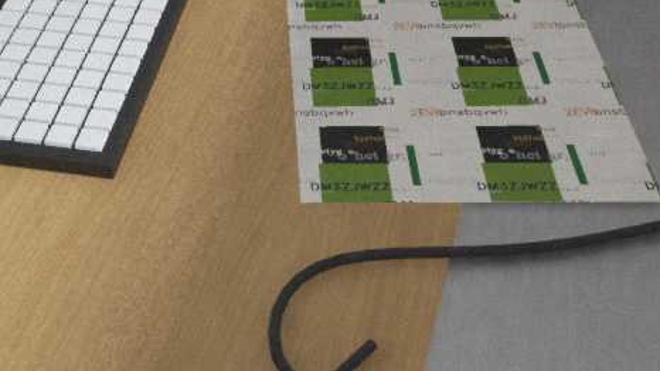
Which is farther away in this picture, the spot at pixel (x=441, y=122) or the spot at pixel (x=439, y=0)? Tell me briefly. My answer is the spot at pixel (x=439, y=0).
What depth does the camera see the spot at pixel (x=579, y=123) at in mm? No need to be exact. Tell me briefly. 663 millimetres, roughly.
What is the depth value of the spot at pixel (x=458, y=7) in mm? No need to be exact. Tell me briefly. 756 millimetres, roughly.
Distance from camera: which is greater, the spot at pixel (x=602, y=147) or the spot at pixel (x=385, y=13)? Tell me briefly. Farther: the spot at pixel (x=385, y=13)
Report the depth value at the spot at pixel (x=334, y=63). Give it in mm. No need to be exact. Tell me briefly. Looks like 698 millimetres.
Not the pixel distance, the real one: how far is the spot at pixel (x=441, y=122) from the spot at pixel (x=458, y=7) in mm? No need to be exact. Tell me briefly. About 135 millimetres apart.
